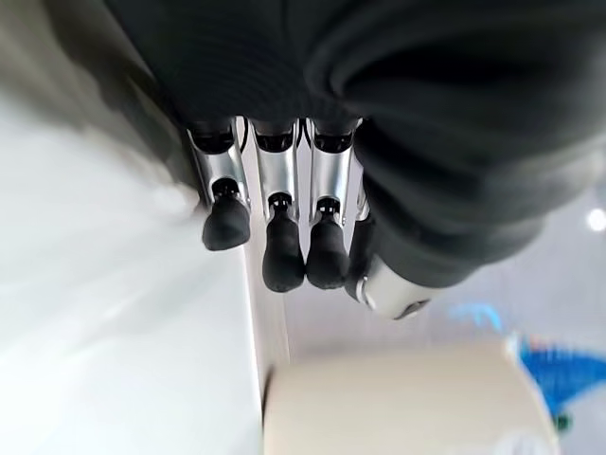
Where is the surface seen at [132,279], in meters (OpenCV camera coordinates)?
(-0.052, 0.010, 0.087)

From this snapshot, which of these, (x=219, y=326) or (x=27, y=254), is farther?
(x=219, y=326)

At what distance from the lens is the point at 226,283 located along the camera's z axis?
0.140 meters

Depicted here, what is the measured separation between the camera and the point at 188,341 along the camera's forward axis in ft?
0.377

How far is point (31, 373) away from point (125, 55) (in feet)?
0.261

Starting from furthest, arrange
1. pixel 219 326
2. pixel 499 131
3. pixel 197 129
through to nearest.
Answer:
pixel 219 326 > pixel 197 129 > pixel 499 131

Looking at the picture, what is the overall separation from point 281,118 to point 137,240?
5.5 cm

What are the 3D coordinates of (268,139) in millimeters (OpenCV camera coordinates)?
(-17, -42, 120)

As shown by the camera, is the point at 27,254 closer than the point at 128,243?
Yes

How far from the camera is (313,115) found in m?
0.078

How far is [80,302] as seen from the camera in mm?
73

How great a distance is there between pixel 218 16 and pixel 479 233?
0.068 metres

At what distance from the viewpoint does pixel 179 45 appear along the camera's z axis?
0.065 meters

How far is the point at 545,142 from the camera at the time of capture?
0.153ft

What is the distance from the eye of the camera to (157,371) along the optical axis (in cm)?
10.2

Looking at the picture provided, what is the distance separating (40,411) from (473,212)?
0.103 m

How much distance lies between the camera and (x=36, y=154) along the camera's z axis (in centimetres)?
5.9

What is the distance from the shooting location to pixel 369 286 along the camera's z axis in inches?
4.67

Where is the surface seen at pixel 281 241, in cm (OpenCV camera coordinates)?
(-1.3, -0.2, 13.4)

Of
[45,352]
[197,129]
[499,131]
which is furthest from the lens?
[197,129]

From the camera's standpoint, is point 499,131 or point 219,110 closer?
point 499,131

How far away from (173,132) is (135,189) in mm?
26

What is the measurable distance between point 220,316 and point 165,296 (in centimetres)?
4.1
